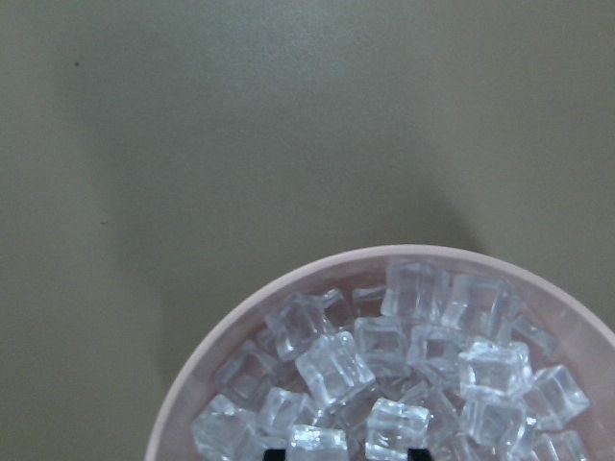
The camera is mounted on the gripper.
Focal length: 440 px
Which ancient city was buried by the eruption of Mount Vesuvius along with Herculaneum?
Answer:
Pompeii
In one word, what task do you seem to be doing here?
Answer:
Picking
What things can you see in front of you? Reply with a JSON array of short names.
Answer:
["pale pink round container", "clear ice-like cubes", "plain grey surface"]
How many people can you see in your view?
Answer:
None at all
Can you tell how far the spot at pixel x=360, y=161 is from the camera? Use centimeters. No need to be exact.
Answer:
The spot at pixel x=360, y=161 is at a depth of 27 centimeters.
Could you estimate how far the spot at pixel x=381, y=447 is from the camera? Use centimeters. No need to be exact.
Answer:
In camera coordinates, the spot at pixel x=381, y=447 has a depth of 20 centimeters.
I want the one farther from the camera, the ice at x=412, y=318 or the spot at pixel x=400, y=70.
Answer:
Of the ice at x=412, y=318 and the spot at pixel x=400, y=70, the one with the larger depth is the spot at pixel x=400, y=70.
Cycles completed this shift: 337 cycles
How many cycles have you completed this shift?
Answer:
I have completed 337 cycles this shift.
